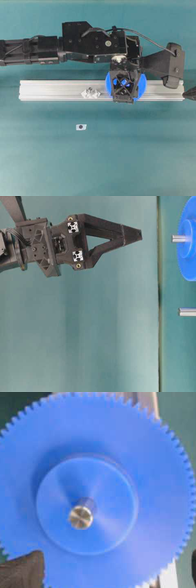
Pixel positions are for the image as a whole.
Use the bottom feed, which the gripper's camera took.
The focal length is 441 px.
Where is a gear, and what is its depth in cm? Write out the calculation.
Position in the image: (125, 458)
Endpoints: (3, 428), (175, 558)
Apparent size = √((175 - 3)² + (558 - 428)²) = 216 px
Real size ≈ 11.7 cm
Distance = focal length × real size / apparent size = 441 × 11.7 / 216 = 23.9 cm
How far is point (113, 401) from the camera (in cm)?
22.4
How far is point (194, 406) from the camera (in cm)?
27.2
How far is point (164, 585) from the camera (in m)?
0.284
